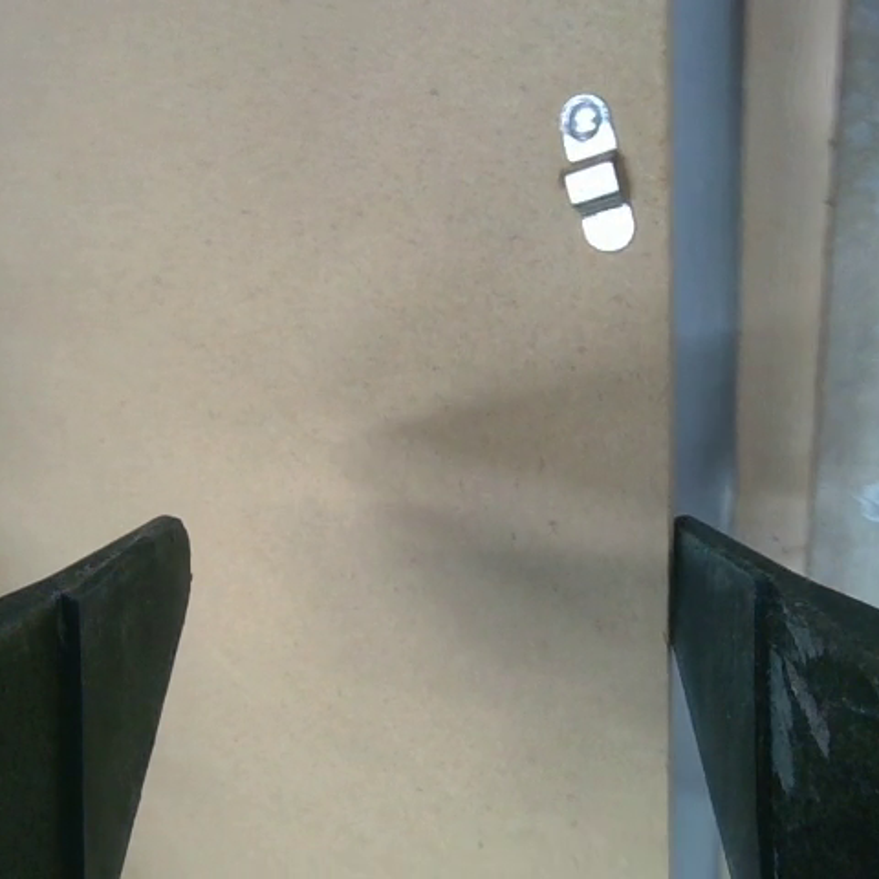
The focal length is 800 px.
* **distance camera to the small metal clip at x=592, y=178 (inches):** 5.8
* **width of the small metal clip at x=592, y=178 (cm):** 1.1
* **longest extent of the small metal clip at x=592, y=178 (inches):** 1.1
